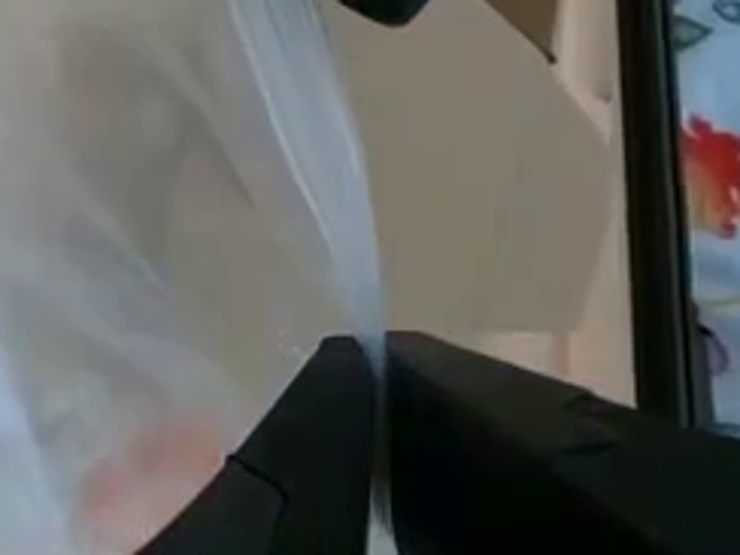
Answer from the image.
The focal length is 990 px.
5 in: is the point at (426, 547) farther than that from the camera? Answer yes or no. No.
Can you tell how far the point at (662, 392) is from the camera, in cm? Close to 45.6 cm.
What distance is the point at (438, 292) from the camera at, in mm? Close to 312 mm.
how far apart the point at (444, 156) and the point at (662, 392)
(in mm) Roughly 197 mm.
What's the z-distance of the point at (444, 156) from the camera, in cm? It's about 31.6 cm away.
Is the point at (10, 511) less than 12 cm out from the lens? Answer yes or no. No.
